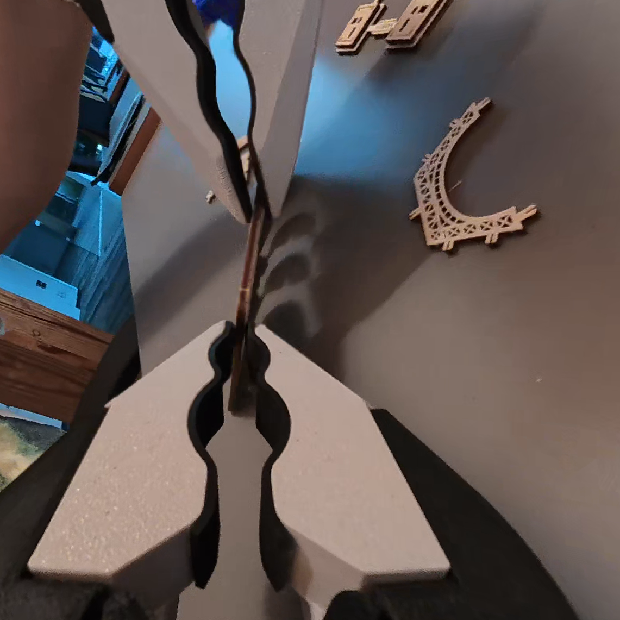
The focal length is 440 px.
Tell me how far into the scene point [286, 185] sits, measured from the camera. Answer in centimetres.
In camera coordinates, point [286, 185] has a depth of 15.1 cm.
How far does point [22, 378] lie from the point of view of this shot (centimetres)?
From the lens, point [22, 378] is about 81.0 cm away.
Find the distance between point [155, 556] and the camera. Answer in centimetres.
The camera sees point [155, 556] at a depth of 5.9 cm.
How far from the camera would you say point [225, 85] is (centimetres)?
Point [225, 85] lies at roughly 49.3 cm from the camera.
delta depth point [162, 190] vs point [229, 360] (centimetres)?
The range offset of point [162, 190] beyond point [229, 360] is 40.5 cm.
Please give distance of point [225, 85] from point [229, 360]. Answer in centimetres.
The vector from point [225, 85] to point [229, 360] has a length of 45.2 cm.
